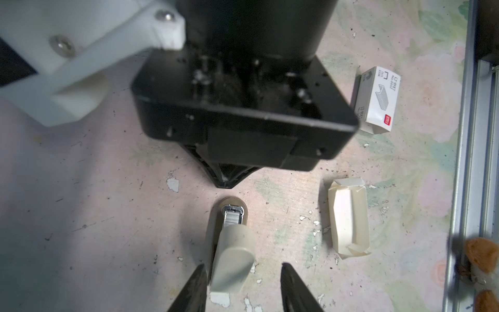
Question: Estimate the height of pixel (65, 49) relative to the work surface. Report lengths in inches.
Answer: 3.3 in

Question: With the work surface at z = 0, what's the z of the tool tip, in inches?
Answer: 2.6 in

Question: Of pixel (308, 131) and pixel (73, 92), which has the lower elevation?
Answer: pixel (73, 92)

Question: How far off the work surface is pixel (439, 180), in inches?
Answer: 0.0 in

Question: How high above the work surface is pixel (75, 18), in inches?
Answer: 3.5 in

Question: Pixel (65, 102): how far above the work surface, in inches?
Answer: 2.9 in

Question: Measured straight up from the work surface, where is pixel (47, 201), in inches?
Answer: 0.0 in

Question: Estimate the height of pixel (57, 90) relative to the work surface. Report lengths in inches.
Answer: 3.1 in

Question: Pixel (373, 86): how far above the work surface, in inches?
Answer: 0.6 in

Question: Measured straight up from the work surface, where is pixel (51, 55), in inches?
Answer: 3.4 in

